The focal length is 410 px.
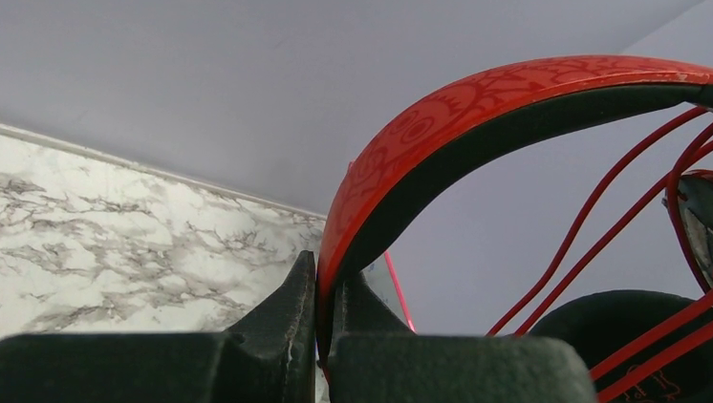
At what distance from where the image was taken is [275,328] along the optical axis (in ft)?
0.253

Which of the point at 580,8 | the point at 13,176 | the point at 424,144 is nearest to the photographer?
the point at 424,144

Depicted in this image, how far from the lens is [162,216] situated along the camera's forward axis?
66.0 cm

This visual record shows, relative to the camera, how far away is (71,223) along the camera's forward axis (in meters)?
0.540

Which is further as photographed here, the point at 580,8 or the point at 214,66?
the point at 580,8

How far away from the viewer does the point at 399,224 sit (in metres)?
0.109

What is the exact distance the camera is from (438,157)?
0.323ft

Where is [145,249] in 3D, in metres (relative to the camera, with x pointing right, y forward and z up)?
(-0.314, 0.607, -0.072)

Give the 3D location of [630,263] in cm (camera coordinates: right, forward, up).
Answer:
(47.7, 71.8, -10.7)

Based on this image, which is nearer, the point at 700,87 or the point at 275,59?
the point at 700,87

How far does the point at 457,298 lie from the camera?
89.7cm

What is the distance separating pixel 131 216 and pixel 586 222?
30.79 inches

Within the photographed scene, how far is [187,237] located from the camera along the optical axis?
677mm

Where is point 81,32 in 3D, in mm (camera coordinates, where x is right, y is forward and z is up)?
(-318, 471, 195)

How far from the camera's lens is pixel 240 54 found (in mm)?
557

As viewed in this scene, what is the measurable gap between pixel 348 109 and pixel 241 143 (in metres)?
0.194

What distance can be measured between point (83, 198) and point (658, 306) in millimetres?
651

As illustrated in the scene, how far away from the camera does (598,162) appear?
2.558ft

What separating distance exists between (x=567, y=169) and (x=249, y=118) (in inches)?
23.92

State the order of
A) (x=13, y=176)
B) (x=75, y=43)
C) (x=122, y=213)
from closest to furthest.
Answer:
(x=75, y=43)
(x=13, y=176)
(x=122, y=213)

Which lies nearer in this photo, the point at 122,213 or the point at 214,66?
the point at 214,66

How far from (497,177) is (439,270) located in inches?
9.60

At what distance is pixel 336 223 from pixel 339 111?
2.040ft
